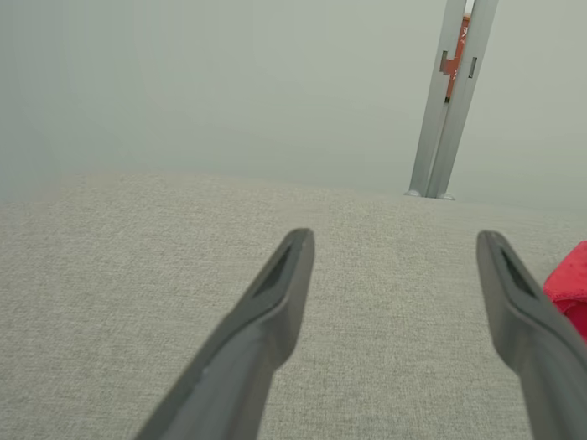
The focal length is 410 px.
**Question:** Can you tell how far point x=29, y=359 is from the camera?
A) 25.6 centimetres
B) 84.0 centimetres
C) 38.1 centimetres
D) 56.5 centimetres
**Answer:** A)

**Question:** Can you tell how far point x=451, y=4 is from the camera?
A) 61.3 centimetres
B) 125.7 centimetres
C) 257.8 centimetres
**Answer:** A)

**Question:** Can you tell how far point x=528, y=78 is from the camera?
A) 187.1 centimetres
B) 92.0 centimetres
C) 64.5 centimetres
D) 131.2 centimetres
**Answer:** C)

